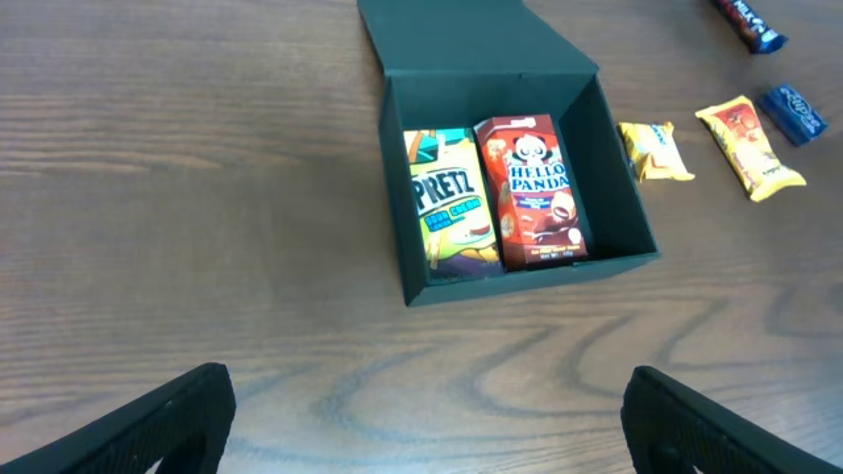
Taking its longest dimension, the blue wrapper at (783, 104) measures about 7.4 cm.
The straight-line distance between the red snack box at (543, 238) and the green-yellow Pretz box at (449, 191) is 9.0 cm.
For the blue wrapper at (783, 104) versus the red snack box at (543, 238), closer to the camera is the red snack box.
